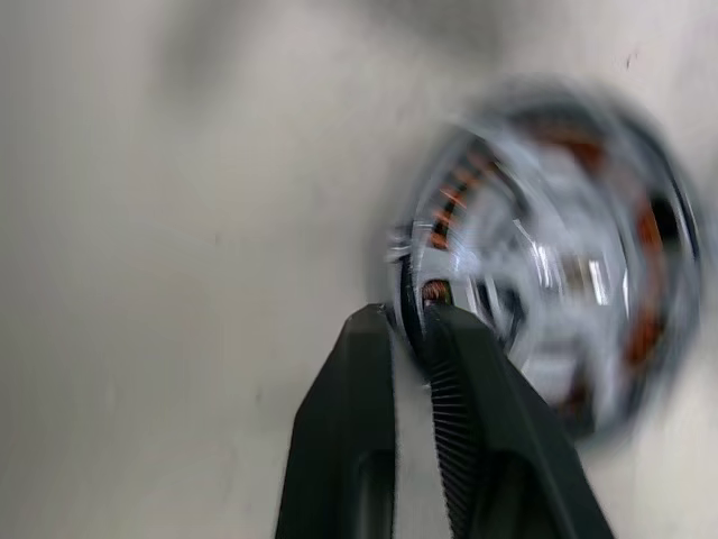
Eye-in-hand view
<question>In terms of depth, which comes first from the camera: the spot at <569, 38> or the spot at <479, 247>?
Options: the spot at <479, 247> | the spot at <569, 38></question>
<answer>the spot at <479, 247></answer>
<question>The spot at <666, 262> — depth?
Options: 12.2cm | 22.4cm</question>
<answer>12.2cm</answer>
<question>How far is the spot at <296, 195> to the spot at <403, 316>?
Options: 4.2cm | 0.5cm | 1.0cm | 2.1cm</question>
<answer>4.2cm</answer>
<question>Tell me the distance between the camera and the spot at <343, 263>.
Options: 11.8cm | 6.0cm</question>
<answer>11.8cm</answer>
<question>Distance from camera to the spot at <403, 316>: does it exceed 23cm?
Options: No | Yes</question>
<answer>No</answer>
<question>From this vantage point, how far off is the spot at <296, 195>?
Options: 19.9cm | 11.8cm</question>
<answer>11.8cm</answer>
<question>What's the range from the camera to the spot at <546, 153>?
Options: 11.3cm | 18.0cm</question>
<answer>11.3cm</answer>
